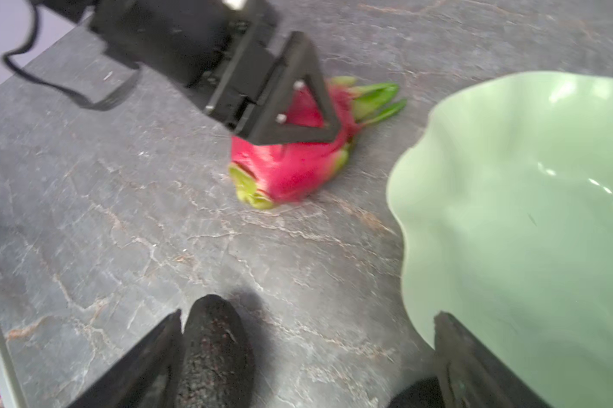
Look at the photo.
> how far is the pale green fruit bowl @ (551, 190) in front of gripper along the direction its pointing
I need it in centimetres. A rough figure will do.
In the pointing direction, the distance still to close between the jaws and the pale green fruit bowl is 14 centimeters.
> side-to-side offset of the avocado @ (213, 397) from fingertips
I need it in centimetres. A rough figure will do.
The sideways correction needed to align the end effector with the avocado @ (213, 397) is 6 centimeters left.
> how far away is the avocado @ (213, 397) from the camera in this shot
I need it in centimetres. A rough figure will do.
The distance between the camera and the avocado @ (213, 397) comes out to 18 centimeters.
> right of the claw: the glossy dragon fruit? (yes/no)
no
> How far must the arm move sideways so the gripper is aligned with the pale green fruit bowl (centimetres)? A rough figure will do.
To be in line with the pale green fruit bowl, the fingertips should slide 20 centimeters right.
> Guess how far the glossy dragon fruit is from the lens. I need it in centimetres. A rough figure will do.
The camera sees the glossy dragon fruit at a depth of 21 centimeters.
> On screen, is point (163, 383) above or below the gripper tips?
Point (163, 383) appears below the gripper tips in the image.
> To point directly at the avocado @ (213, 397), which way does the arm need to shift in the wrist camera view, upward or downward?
Judging by the wrist camera, the tool tip reaches alignment with the avocado @ (213, 397) by moving down.
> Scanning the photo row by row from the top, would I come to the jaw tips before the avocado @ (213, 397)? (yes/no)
Yes.
